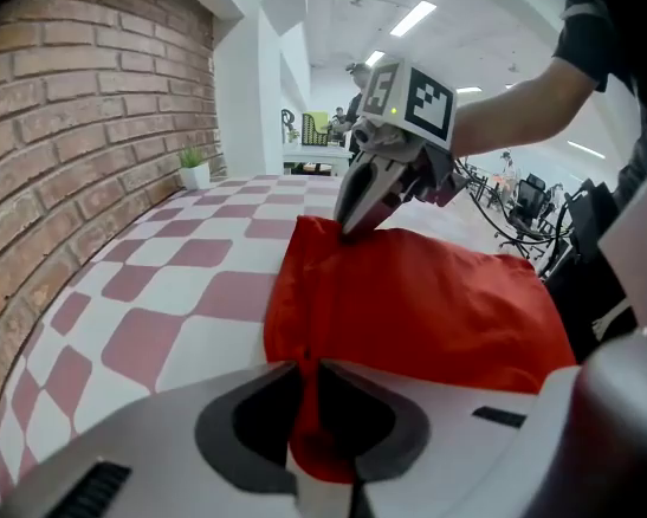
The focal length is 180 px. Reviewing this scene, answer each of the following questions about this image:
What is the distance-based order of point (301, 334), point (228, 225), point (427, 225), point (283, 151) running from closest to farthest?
point (301, 334)
point (228, 225)
point (427, 225)
point (283, 151)

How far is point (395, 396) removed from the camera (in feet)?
0.197

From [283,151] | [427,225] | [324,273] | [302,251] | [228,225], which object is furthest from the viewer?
[283,151]

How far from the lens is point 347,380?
0.080m

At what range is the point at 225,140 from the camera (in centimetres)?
64.8

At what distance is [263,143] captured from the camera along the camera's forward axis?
68.4cm

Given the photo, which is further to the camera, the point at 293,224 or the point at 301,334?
the point at 293,224

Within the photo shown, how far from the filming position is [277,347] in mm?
123

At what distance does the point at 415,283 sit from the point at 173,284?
0.266m

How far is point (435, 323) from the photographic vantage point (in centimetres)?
14.7

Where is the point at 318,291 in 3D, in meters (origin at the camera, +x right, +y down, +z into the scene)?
(-0.004, 0.029, 0.157)

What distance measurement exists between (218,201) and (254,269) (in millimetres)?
269

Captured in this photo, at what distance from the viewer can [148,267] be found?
0.179 metres

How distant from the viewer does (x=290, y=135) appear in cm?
181.2

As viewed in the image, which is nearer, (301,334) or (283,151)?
(301,334)

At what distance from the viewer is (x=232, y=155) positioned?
2.281ft

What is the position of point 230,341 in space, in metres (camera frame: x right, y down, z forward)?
(-0.077, 0.068, 0.127)

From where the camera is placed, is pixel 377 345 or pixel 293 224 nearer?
pixel 377 345

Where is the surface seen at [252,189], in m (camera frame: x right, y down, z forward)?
(-0.179, -0.182, 0.428)

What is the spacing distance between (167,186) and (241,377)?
0.575 m

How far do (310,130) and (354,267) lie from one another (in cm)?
189.2

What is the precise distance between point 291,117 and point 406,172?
7.836 feet

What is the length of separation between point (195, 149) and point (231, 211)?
1.403ft
